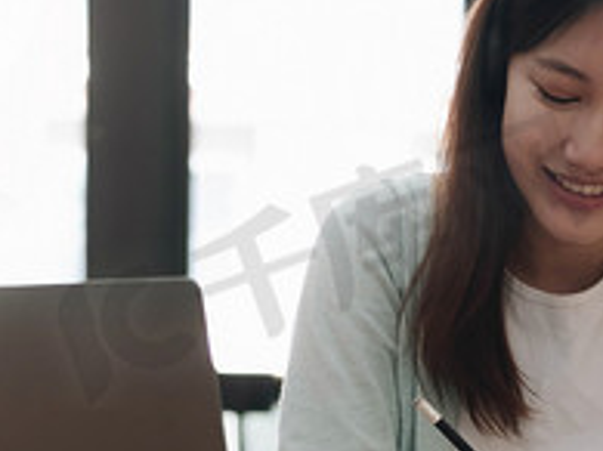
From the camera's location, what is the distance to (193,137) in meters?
5.17

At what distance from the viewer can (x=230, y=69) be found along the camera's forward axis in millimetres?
5198

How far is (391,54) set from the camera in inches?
206

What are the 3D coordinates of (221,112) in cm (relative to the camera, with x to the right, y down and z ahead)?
(-18, -26, 519)

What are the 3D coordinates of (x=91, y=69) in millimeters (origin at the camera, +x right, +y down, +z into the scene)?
(-471, -350, 5087)

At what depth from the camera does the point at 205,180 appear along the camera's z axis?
17.0 ft

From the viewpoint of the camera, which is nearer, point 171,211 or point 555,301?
point 555,301

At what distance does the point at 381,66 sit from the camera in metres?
5.24

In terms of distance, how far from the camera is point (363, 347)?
6.19ft

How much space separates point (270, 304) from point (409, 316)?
15.2 inches

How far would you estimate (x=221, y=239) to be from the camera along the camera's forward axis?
505 cm

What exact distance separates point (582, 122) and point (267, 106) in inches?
134

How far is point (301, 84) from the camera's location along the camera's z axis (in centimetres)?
522

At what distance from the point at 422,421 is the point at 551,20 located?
35 cm

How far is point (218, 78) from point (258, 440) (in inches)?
32.7

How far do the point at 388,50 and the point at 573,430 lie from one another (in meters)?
3.40

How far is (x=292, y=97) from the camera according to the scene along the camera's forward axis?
17.1ft

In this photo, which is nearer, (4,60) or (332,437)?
(332,437)

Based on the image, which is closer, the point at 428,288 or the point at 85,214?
the point at 428,288

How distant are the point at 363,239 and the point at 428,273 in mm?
72

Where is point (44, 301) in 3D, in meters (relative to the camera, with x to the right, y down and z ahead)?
(-0.15, 0.04, 1.34)
